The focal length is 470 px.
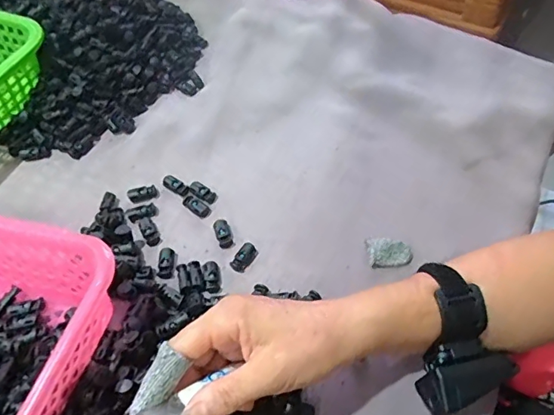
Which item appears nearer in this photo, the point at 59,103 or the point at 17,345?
the point at 17,345

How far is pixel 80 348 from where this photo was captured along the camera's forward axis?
36.8 cm

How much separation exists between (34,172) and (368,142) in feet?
1.21

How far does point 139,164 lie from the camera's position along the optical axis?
51.9cm

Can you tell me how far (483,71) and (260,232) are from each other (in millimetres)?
332

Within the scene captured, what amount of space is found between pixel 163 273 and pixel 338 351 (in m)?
0.20

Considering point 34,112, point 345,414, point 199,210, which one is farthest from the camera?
point 34,112

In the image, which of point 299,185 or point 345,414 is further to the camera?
point 299,185

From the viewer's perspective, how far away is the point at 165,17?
0.64 metres

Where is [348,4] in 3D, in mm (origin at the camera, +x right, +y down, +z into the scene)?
(101, -286, 647)

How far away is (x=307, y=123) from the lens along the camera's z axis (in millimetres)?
554

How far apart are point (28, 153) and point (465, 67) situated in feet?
1.68

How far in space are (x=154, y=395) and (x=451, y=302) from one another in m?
0.21

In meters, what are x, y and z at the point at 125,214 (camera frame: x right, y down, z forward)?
(-0.150, 0.007, 0.484)

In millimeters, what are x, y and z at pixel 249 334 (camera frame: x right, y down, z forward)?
(-16, 80, 300)

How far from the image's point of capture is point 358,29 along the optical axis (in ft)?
2.04

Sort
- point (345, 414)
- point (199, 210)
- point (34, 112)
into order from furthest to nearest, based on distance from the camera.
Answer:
point (34, 112) → point (199, 210) → point (345, 414)

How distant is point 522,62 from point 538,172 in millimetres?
167

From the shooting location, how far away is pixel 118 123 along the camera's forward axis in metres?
0.55

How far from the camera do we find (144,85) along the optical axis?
1.898 feet

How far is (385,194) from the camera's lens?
0.48 meters

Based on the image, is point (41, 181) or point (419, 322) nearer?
point (419, 322)

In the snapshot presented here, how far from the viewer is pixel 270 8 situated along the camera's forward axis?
650 mm
